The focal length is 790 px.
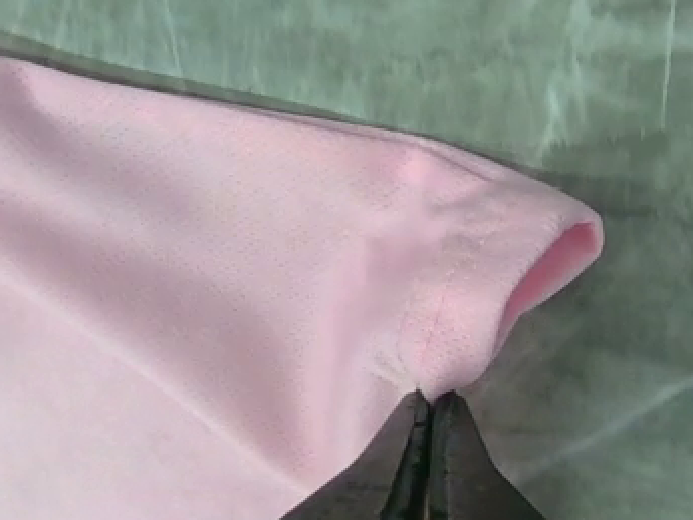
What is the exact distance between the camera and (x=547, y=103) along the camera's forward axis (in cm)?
14.7

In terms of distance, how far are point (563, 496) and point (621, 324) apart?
4.9 centimetres

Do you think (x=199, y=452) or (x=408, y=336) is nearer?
(x=408, y=336)

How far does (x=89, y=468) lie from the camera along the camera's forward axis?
0.233m

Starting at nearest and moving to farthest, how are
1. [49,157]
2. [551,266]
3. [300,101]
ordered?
[551,266] → [300,101] → [49,157]

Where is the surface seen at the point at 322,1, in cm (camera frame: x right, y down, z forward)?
(-0.4, -4.9, 15.6)

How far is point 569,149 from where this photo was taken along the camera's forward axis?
0.149m

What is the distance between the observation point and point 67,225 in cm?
19.2

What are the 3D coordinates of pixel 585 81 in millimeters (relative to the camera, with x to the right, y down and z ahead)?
(44, -33, 143)

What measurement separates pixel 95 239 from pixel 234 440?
2.29 inches

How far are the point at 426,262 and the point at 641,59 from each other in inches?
2.15

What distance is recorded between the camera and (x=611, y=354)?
0.162 m

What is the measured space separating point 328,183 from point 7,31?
0.078m

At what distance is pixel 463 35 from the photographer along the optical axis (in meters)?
0.148

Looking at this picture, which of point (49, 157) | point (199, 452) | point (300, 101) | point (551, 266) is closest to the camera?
point (551, 266)

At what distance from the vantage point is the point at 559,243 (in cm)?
13.7

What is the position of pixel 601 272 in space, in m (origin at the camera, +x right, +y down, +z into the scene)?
(0.052, 0.002, 0.156)

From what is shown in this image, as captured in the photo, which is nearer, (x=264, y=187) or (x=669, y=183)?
(x=669, y=183)

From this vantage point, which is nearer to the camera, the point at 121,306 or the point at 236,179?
the point at 236,179

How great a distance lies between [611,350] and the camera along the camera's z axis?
16.2 centimetres

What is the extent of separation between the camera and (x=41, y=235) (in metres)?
0.195

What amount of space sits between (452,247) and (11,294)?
0.400 ft

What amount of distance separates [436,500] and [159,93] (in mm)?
114
